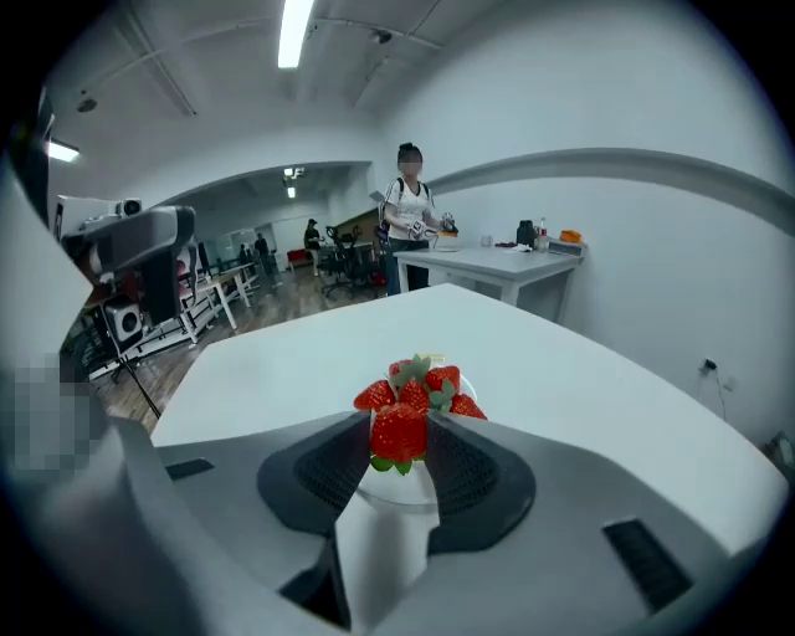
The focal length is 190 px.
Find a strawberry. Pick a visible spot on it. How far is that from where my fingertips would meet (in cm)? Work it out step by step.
Where the fingertips would meet: pixel (386, 406), depth ≈ 10.7 cm
Strawberry: pixel (379, 396), depth ≈ 13.7 cm
Ahead = object depth - fingertip depth = 13.7 - 10.7 = 3.0 cm
Right of the fingertips ≈ -0.7 cm
Down from the fingertips ≈ 0.7 cm
Total distance = √(ahead² + right² + down²) = √(3.0² + (-0.7)² + 0.7²) = 3.2 cm
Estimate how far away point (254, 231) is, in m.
4.466
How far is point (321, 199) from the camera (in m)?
5.046
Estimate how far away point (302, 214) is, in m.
4.980
